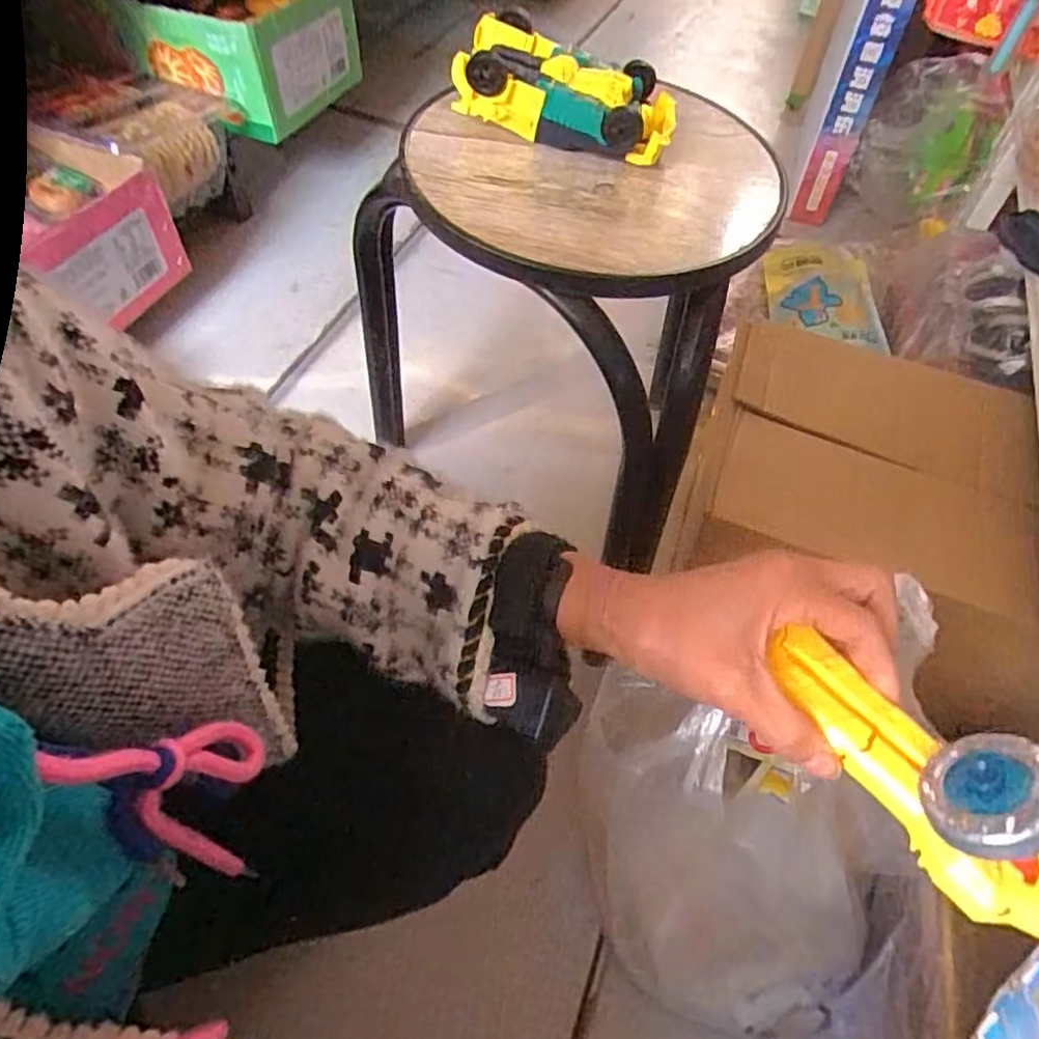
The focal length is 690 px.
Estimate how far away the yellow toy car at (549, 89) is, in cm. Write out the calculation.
Endpoints: (455, 54), (672, 137)
Actual span ≈ 16.9 cm
Span in pixels = √((672 - 455)² + (137 - 54)²) = 232 px
Distance = focal length · actual span / span in pixels = 690 · 16.9 / 232 = 50.3 cm
